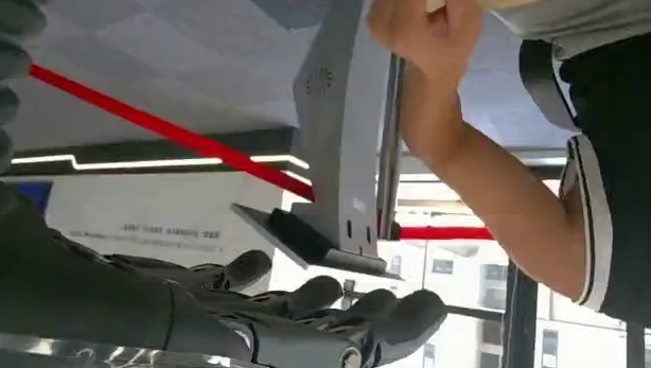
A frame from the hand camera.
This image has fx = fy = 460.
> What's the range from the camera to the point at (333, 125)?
1.259 m
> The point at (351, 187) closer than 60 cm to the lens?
nope
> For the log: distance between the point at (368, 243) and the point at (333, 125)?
0.341 m
